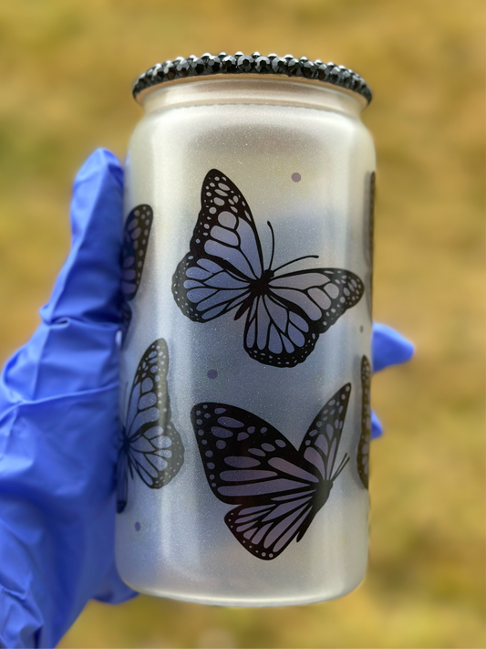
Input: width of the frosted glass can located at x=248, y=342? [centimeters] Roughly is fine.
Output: roughly 6 centimeters
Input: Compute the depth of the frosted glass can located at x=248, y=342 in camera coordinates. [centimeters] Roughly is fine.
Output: roughly 28 centimeters
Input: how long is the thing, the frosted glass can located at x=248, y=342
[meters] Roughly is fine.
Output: roughly 0.14 meters
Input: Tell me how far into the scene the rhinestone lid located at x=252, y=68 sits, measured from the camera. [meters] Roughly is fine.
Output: roughly 0.27 meters
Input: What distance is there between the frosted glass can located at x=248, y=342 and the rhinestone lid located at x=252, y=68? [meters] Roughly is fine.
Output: roughly 0.07 meters
